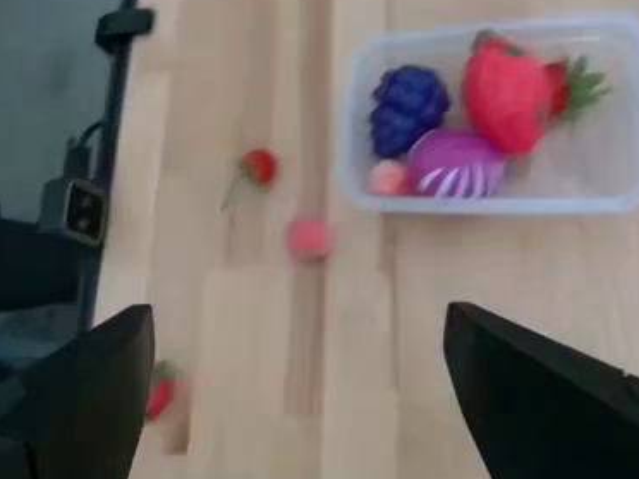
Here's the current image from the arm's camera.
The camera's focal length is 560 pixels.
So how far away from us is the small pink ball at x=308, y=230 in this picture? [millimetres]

Approximately 374 mm

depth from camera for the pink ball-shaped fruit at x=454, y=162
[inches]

Approximately 12.8 in

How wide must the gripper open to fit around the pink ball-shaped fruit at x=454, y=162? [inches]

Approximately 2.3 in

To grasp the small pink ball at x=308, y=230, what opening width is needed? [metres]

Approximately 0.031 m

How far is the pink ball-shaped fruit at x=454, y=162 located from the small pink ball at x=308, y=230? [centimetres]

Approximately 10.2 cm

